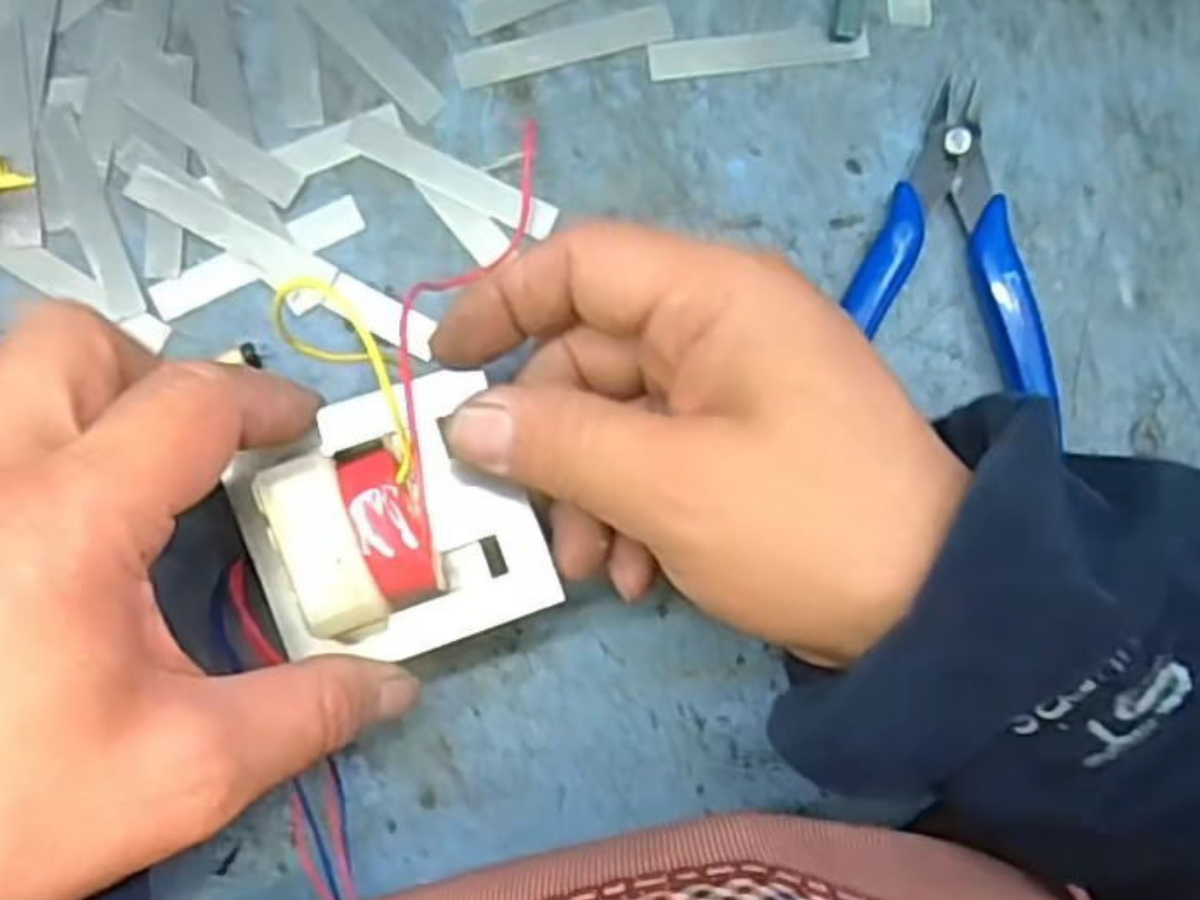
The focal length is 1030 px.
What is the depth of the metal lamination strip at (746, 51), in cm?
30.8
